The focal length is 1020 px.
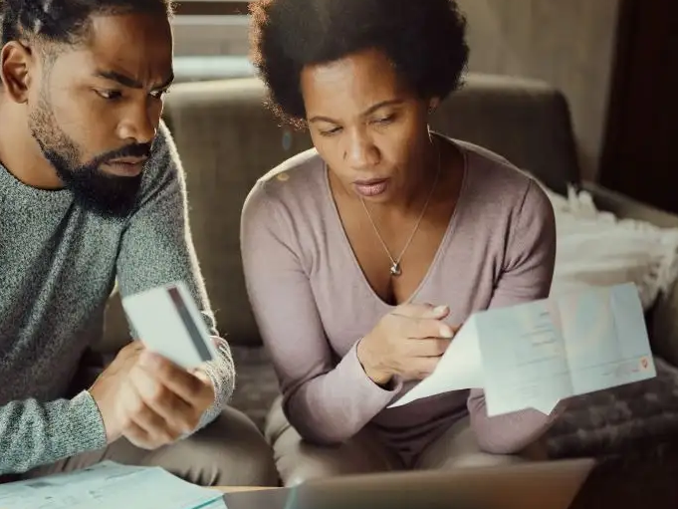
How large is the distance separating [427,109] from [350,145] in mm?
143

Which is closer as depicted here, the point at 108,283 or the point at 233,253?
the point at 108,283

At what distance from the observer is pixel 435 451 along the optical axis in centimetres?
146

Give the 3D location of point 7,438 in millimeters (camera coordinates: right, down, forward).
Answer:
(-382, 212, 1161)

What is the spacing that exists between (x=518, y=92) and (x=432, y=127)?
0.81 ft

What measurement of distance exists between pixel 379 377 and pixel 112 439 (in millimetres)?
336

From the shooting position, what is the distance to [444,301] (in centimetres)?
143

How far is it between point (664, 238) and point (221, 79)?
3.23ft

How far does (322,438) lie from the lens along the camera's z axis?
140 centimetres

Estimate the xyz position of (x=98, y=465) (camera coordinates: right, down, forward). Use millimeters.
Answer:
(-287, 251, 1208)

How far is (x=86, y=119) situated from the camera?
1202 millimetres

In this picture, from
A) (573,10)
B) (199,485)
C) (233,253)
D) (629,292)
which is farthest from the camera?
(573,10)

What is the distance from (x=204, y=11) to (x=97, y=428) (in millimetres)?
1600

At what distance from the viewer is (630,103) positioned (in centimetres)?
306

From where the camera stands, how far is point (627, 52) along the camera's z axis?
3.00 metres

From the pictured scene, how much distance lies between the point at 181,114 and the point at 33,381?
0.76 meters

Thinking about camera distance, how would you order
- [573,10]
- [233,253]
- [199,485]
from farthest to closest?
[573,10], [233,253], [199,485]

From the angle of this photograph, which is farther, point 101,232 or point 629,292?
point 101,232

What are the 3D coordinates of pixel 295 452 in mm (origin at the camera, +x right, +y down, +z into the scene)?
(-61, 274, 1424)

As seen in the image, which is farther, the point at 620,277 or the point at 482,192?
the point at 620,277

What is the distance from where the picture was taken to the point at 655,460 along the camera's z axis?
175cm

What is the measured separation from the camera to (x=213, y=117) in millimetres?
1992

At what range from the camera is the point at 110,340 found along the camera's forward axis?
188 cm
